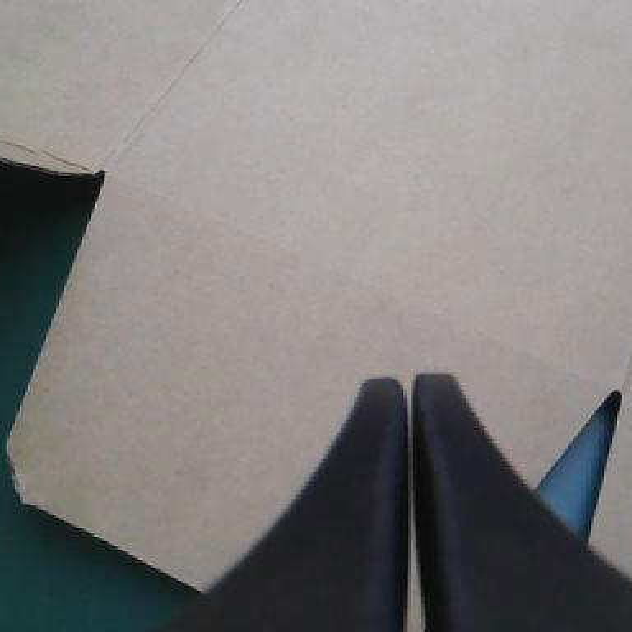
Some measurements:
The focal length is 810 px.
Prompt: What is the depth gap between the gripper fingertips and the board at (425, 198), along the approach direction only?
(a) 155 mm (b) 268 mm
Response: a

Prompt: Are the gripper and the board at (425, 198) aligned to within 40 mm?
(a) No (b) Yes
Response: b

